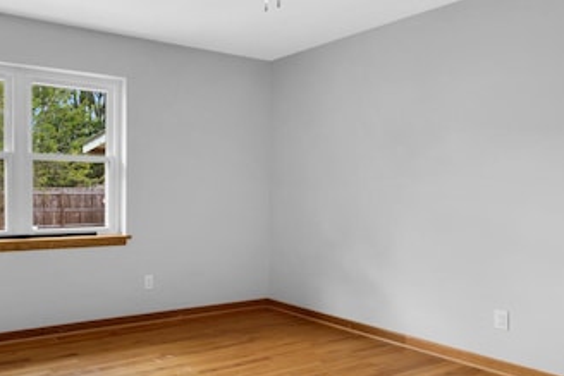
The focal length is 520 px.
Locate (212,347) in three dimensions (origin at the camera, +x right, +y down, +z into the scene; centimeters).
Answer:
(-53, 117, 382)

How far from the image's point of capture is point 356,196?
14.9ft

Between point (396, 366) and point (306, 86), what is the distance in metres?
2.52

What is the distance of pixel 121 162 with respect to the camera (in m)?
4.24

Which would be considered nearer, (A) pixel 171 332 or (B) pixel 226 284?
(A) pixel 171 332

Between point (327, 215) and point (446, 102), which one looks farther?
point (327, 215)

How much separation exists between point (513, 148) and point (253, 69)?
247cm

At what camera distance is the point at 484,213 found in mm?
3788

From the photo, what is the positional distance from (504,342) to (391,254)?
945mm

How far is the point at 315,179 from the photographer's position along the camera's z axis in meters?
4.88

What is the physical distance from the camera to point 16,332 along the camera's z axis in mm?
3565

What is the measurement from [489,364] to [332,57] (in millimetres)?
2644

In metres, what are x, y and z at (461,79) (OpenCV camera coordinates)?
(1.20, -0.76, 3.90)

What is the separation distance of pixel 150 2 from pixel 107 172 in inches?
58.9

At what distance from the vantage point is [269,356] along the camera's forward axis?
3.73 metres

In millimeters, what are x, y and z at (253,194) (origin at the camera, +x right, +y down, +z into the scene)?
(-311, 63, 5191)

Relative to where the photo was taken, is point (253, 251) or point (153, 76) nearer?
point (153, 76)

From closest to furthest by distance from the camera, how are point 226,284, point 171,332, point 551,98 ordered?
point 551,98, point 171,332, point 226,284

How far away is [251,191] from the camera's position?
5171 millimetres

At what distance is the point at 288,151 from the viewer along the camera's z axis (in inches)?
202

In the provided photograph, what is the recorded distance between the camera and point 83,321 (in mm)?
3938

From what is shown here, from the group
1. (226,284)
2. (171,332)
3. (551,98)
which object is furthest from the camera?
(226,284)

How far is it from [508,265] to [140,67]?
3.08 m
